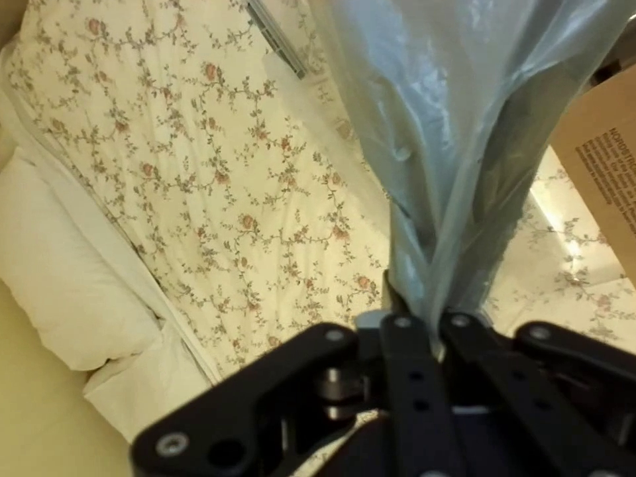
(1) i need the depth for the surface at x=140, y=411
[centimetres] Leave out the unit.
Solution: 147.6
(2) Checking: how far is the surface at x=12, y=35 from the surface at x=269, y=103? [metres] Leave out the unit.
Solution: 0.976
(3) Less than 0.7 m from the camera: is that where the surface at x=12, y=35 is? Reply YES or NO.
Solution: NO
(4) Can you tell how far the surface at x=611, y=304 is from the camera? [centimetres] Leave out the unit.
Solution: 77.3
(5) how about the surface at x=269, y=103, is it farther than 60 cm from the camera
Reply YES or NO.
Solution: YES
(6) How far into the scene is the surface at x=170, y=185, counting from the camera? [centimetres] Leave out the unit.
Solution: 122.5
